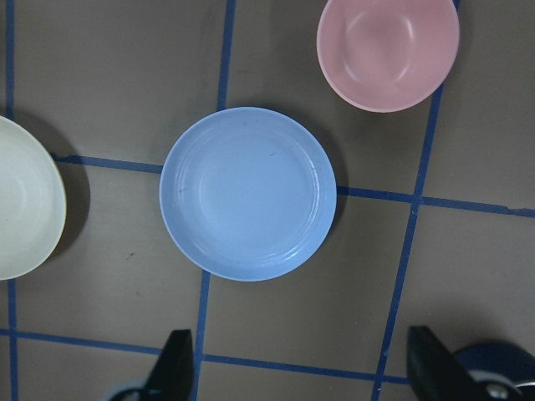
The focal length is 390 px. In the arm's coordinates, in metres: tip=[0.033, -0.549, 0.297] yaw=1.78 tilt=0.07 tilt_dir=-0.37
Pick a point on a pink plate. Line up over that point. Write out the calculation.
Pink plate: pixel (387, 52)
Spot straight below the gripper: (289, 210)
Gap right in the image ≈ 0.108 m
Gap up in the image ≈ 0.177 m
Image right, in the arm's axes = (cos(yaw), sin(yaw)) = (cos(1.78), sin(1.78)) = (-0.208, 0.978)
Image up, in the arm's axes = (-sin(yaw), cos(yaw)) = (-0.978, -0.208)
Move = gap right · image right + gap up · image up = 0.108 · (-0.208, 0.978) + 0.177 · (-0.978, -0.208) = (-0.196, 0.069) m
Target = tip + move = (0.033, -0.549) + (-0.196, 0.069) = (-0.163, -0.480) m
Length of the move = √((-0.196)² + 0.069²) = 0.208 m
Already lined up (within 0.02 m)? 0.208 ≥ 0.02, so no
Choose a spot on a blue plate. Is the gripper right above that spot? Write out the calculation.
Blue plate: pixel (247, 185)
Spot straight below the gripper: (289, 210)
Gap right in the image ≈ -0.049 m
Gap up in the image ≈ 0.031 m
Image right, in the arm's axes = (cos(yaw), sin(yaw)) = (cos(1.78), sin(1.78)) = (-0.208, 0.978)
Image up, in the arm's axes = (-sin(yaw), cos(yaw)) = (-0.978, -0.208)
Move = gap right · image right + gap up · image up = -0.049 · (-0.208, 0.978) + 0.031 · (-0.978, -0.208) = (-0.020, -0.054) m
Target = tip + move = (0.033, -0.549) + (-0.020, -0.054) = (0.013, -0.603) m
Length of the move = √((-0.020)² + (-0.054)²) = 0.058 m
Lined up (within 0.02 m)? 0.058 ≥ 0.02, so no
